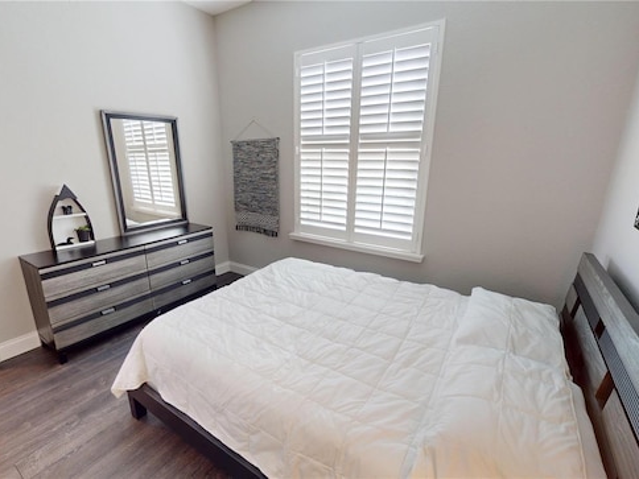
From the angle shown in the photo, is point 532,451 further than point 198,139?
No

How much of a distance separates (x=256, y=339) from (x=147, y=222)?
7.32 feet

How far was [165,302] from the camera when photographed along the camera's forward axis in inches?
112

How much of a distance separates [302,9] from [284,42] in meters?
0.31

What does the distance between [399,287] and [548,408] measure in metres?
1.15

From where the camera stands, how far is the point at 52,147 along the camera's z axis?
7.52ft

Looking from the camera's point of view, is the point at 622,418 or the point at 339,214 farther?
the point at 339,214

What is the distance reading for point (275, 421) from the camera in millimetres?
1142

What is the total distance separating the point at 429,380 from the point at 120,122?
314 cm

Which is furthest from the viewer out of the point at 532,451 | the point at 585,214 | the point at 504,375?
the point at 585,214

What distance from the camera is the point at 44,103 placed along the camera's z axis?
2.21 m

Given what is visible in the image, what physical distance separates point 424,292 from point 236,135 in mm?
2676

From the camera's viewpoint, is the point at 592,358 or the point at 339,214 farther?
the point at 339,214

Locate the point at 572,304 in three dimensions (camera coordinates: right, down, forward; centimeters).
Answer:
(143, 37, 183)

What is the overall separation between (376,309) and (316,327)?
420 millimetres

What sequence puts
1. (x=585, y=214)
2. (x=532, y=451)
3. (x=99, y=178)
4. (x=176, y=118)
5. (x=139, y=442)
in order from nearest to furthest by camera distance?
(x=532, y=451) → (x=139, y=442) → (x=585, y=214) → (x=99, y=178) → (x=176, y=118)

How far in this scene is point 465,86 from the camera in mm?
2262

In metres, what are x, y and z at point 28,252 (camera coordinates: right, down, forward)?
(-2.31, 0.10, 2.27)

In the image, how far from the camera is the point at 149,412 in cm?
175

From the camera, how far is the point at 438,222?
2566 mm

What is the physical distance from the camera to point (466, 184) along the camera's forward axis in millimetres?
2406

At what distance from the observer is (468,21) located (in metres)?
2.17

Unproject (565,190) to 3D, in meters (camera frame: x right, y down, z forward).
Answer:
(1.63, -0.33, 2.13)
